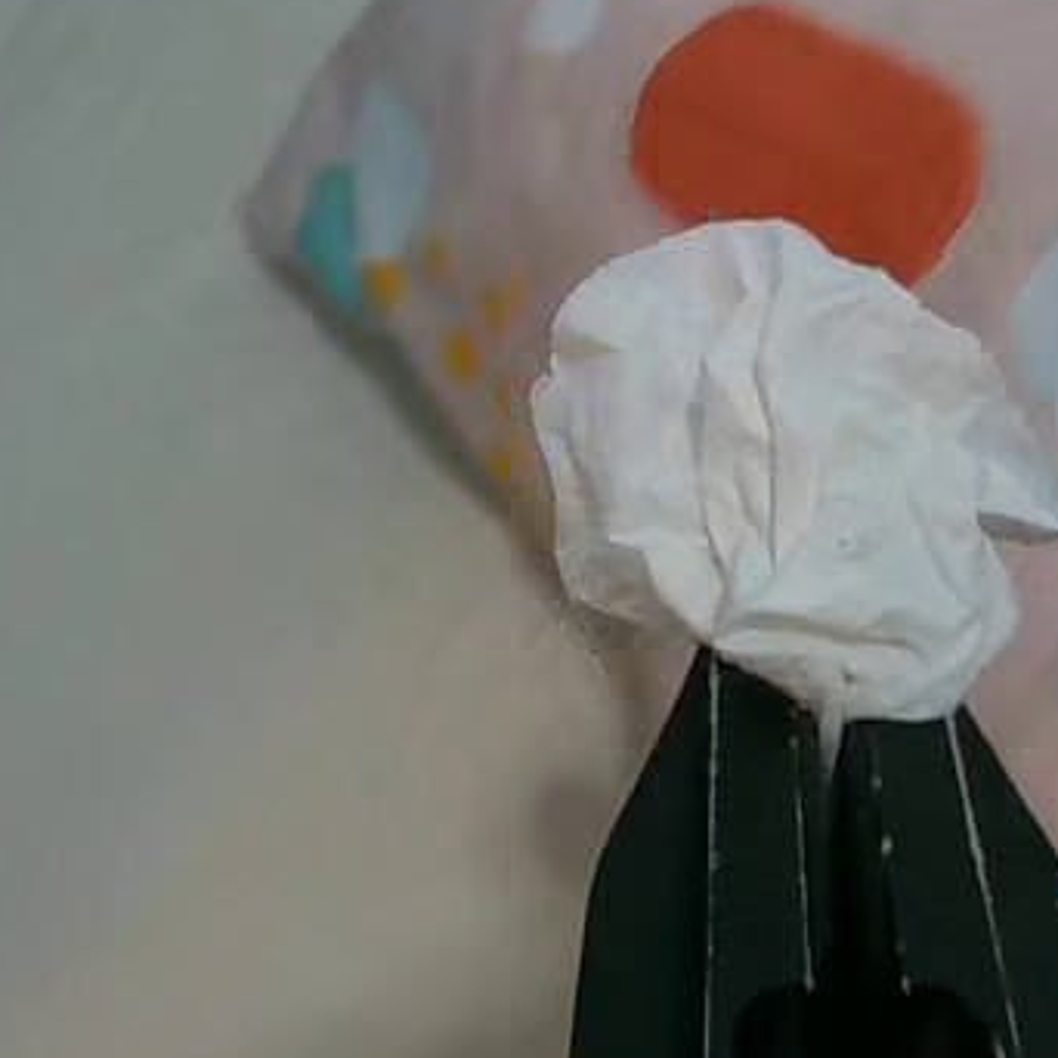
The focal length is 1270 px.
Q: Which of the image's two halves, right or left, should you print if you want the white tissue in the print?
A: right
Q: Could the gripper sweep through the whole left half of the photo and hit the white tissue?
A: no
